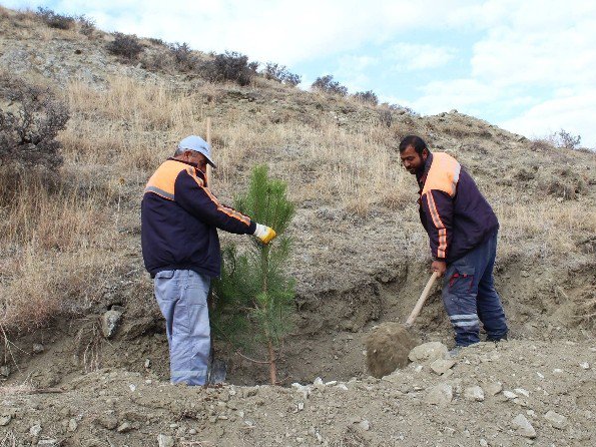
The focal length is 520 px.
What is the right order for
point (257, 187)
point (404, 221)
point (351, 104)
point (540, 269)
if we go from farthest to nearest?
point (351, 104) → point (404, 221) → point (540, 269) → point (257, 187)

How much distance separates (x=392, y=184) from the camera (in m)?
8.06

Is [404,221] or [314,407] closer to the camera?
[314,407]

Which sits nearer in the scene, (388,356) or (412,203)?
(388,356)

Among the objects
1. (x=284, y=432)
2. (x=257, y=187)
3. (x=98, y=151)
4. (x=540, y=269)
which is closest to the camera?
(x=284, y=432)

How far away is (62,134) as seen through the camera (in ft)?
27.5

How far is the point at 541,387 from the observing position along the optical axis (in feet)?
10.7

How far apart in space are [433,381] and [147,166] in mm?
5927

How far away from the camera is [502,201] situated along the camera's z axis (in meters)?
8.24

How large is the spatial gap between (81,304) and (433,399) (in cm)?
302

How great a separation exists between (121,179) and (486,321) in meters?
5.14

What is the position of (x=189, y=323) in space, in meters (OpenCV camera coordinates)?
(-0.76, 0.70, 3.64)

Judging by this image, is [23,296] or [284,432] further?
[23,296]

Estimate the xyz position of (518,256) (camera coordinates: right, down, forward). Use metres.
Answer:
(2.51, 0.37, 5.86)

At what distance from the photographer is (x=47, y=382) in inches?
158

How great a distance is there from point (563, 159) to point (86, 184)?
10.1m

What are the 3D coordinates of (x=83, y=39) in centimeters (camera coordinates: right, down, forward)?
(-608, -522, 1468)

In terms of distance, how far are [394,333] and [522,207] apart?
14.7 ft

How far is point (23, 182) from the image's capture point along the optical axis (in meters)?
6.04

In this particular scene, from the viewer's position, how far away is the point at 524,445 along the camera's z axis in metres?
2.84

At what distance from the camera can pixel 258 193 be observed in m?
3.94

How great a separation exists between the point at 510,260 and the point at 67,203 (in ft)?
16.9

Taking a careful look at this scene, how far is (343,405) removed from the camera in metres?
3.04
